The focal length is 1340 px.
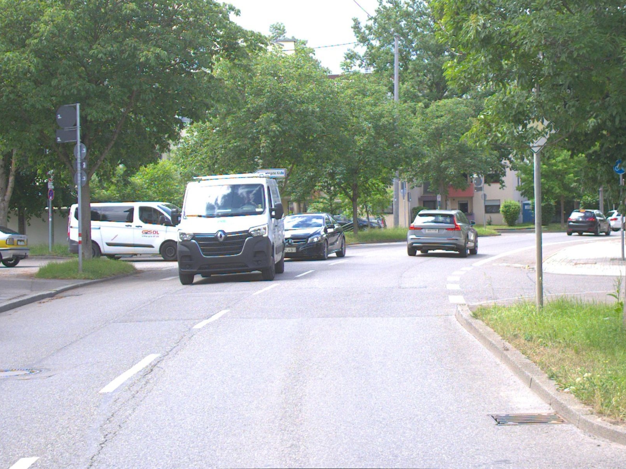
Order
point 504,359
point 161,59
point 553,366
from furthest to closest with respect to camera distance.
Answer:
point 161,59, point 504,359, point 553,366

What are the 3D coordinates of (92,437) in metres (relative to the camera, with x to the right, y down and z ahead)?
(-1.46, 1.33, 8.87)

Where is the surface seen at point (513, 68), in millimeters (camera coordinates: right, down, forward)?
(2103, -1720, 14004)

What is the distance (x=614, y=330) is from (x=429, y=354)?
1.95 meters

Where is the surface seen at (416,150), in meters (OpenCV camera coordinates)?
(5.22, -4.21, 67.39)

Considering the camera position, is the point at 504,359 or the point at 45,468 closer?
the point at 45,468

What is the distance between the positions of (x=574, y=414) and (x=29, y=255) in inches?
1375

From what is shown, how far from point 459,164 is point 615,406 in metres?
70.6

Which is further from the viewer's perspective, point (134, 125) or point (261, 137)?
point (261, 137)

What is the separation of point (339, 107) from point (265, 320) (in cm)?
3883

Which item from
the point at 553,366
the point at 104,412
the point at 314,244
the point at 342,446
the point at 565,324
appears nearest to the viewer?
the point at 342,446

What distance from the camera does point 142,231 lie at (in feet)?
147

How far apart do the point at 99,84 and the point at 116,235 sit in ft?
40.2

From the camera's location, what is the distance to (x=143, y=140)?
37723 millimetres

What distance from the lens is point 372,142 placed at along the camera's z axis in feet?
217

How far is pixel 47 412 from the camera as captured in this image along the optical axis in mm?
10150

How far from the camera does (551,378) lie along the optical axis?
11.1 m

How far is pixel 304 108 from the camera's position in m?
54.4

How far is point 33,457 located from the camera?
27.0ft

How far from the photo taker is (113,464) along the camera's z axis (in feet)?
26.0

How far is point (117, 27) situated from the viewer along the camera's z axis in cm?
3712

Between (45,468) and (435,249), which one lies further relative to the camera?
(435,249)

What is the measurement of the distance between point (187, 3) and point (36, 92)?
15.1 ft
